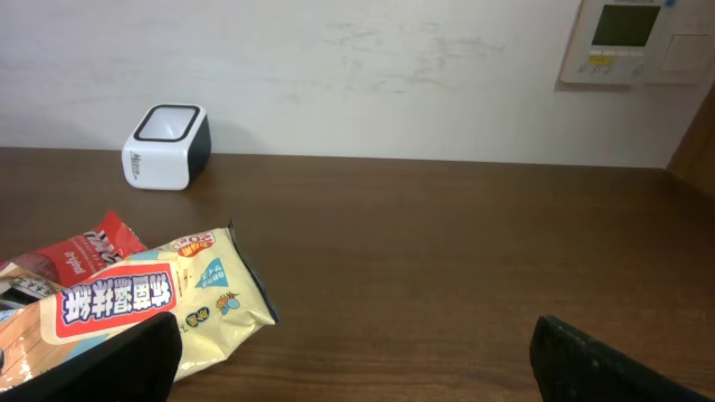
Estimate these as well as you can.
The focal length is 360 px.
> how far left-right is the red bag at <68, 261> relative to the hand
Report lengths in inches.
About 9.8 inches left, I think.
> What direction, left or right, puts the gripper in line with the yellow chip bag at <190, 278>?
Should be left.
> Tell me the along-axis distance from the gripper's tips to the yellow chip bag at <190, 278>. Report lengths in inches.
About 6.5 inches.
> Quick one: depth of the red bag at <68, 261> in inches?
The camera is 12.3 inches from the red bag at <68, 261>.
